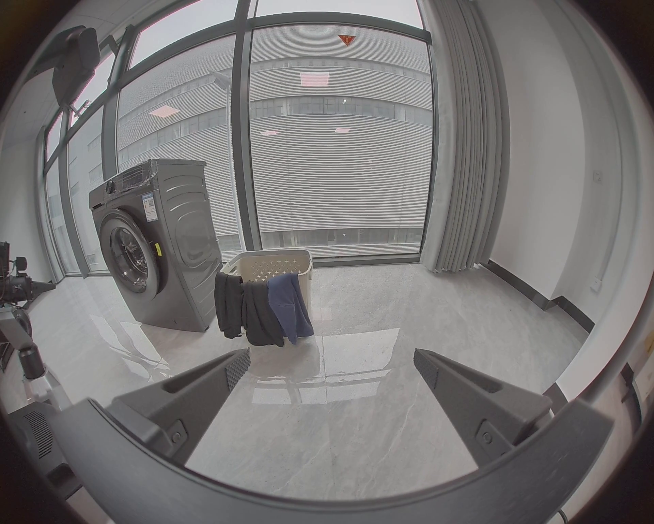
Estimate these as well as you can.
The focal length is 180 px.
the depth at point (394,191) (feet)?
4.4 ft.
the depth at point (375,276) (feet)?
4.3 ft.
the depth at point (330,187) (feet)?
4.2 ft.
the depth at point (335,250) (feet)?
4.9 ft.
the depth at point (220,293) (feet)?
2.0 ft.
